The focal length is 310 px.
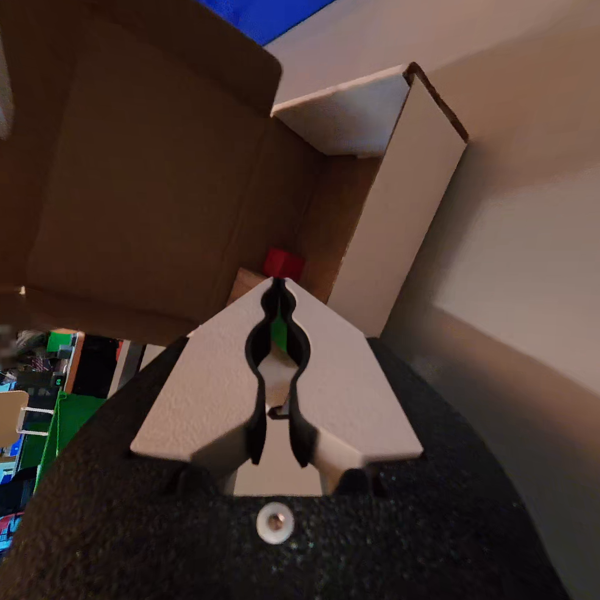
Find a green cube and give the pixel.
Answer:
(278, 330)

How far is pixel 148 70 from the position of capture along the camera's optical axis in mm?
151

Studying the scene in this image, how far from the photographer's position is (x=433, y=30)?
0.19m

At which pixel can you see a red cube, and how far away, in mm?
[282, 263], 212 mm

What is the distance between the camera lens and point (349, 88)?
0.14 meters

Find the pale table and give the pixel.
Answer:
[544,186]

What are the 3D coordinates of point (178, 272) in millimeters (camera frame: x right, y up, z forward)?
(-81, 18, 195)

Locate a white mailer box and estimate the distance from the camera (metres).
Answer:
[406,205], 0.141 metres

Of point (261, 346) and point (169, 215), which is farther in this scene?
point (169, 215)

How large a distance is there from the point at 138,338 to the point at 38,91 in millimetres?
121

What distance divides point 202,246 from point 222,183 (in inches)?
1.64

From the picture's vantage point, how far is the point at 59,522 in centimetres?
4.8

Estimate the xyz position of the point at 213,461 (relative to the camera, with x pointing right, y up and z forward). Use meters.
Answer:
(-0.019, -0.035, 0.063)

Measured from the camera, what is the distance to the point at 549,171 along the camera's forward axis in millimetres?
130

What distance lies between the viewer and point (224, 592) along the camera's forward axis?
40 mm

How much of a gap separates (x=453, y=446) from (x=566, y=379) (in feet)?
0.23

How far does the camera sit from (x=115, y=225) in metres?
0.17

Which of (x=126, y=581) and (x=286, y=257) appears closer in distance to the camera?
(x=126, y=581)

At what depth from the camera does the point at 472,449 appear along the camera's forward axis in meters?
0.07

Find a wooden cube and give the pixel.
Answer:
[245, 284]

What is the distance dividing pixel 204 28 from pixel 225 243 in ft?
0.35

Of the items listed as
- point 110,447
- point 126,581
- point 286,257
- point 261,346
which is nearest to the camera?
point 126,581
